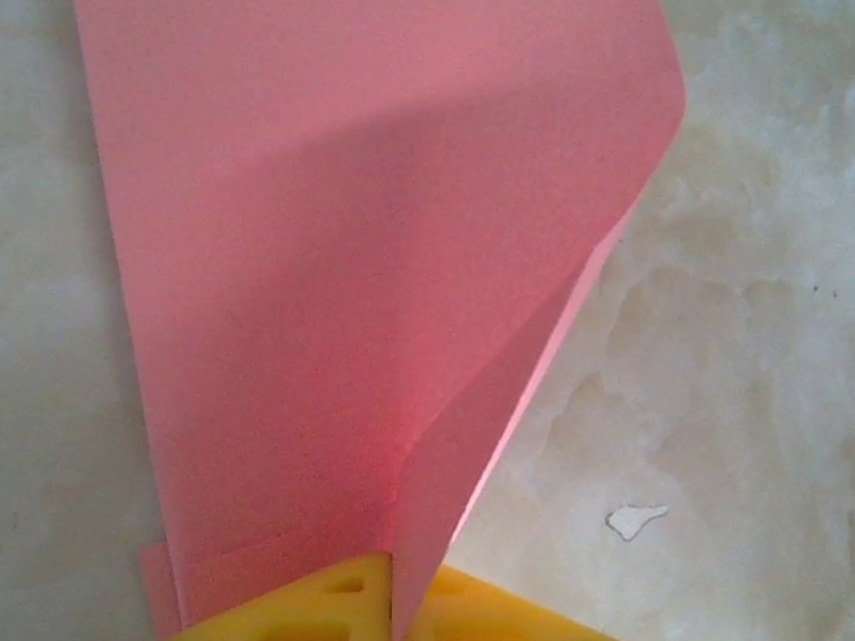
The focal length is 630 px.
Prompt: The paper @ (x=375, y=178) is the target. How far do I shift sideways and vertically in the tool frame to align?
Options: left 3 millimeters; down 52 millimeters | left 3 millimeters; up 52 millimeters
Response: left 3 millimeters; up 52 millimeters

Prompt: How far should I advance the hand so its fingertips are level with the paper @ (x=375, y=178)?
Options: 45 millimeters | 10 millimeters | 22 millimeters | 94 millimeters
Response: 45 millimeters

